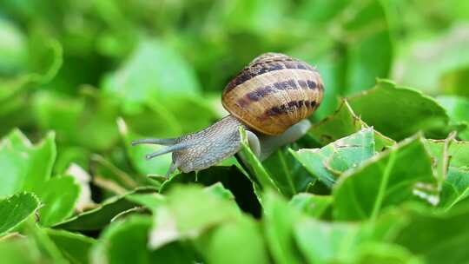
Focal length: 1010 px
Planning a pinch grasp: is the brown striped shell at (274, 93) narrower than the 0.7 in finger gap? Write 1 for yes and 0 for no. 0
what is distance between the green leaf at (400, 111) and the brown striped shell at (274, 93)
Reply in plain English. Around 1.5 in, point to point.
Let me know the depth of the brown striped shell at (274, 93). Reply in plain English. It's about 11.5 in away.
